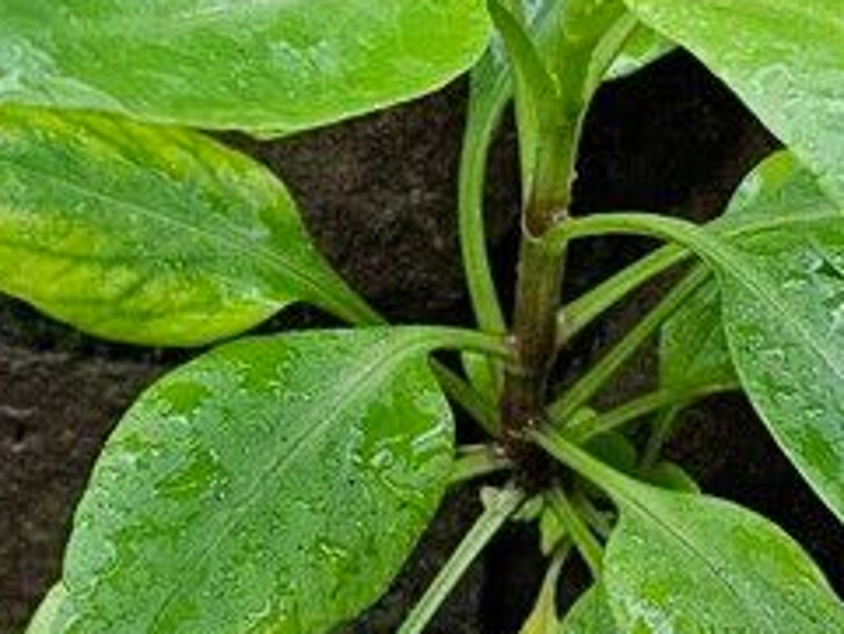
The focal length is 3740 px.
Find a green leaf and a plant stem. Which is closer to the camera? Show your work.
Green leaf: at (145, 5), depth ≈ 74.7 cm
Plant stem: at (537, 281), depth ≈ 88.0 cm
Compare the depths: 74.7 < 88.0
Closer to the camera: green leaf
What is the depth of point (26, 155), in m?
0.842
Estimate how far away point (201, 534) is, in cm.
79.9
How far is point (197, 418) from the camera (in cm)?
81.7
